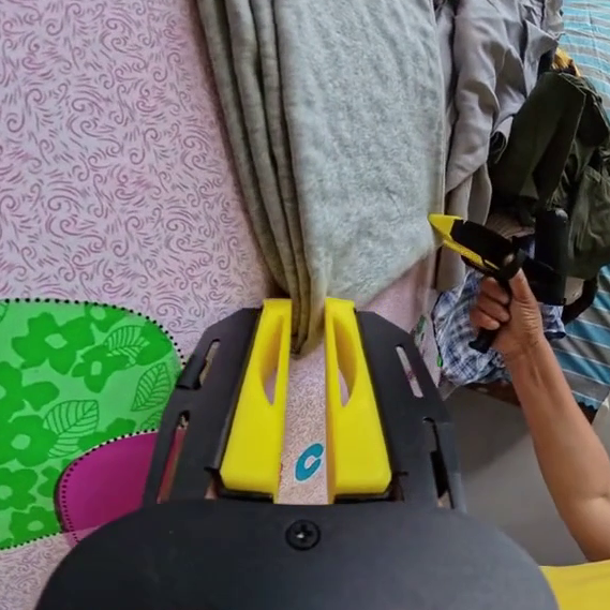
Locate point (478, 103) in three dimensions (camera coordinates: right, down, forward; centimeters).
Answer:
(27.5, -31.5, 36.8)

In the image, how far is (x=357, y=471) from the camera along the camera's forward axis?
6.4 centimetres

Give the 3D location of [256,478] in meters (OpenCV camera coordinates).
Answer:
(-0.011, 0.040, 0.062)

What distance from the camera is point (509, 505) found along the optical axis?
4.961 feet

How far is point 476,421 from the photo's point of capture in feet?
5.97

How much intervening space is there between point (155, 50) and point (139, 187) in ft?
0.21

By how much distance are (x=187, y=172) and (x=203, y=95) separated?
0.129ft

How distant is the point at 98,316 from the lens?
0.346 feet

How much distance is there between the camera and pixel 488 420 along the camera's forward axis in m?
1.77

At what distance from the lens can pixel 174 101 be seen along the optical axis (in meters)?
0.11

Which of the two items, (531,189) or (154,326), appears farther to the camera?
(531,189)

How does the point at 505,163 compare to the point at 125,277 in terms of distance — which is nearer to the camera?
the point at 125,277

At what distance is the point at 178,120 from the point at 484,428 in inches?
90.82

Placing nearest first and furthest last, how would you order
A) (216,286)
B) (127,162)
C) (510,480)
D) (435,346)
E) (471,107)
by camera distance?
1. (127,162)
2. (216,286)
3. (471,107)
4. (435,346)
5. (510,480)

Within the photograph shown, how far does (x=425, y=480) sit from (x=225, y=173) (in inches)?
5.92

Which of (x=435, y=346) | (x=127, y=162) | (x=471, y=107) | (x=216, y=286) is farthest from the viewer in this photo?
(x=435, y=346)

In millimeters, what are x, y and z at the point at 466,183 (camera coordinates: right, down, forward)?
(266, -198, 434)

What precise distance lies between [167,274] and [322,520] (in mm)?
117

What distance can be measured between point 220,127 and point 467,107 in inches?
17.16

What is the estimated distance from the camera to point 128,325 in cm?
11.7

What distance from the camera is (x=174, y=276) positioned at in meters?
0.13

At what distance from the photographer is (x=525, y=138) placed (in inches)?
16.24
